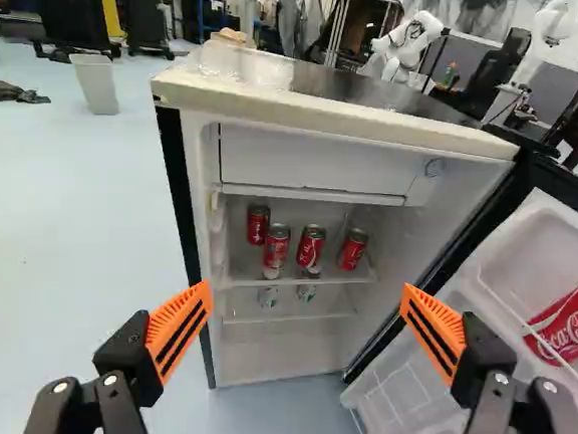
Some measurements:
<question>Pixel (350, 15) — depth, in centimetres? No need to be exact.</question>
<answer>453 centimetres.</answer>
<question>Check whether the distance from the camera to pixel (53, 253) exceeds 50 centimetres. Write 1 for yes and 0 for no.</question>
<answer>1</answer>
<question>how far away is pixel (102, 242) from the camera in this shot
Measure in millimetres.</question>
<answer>1068 millimetres.</answer>
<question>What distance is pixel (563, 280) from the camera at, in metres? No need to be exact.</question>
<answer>0.25 metres.</answer>
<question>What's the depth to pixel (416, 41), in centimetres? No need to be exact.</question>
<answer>199 centimetres.</answer>
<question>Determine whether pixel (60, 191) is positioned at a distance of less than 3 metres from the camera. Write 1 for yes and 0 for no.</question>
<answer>1</answer>
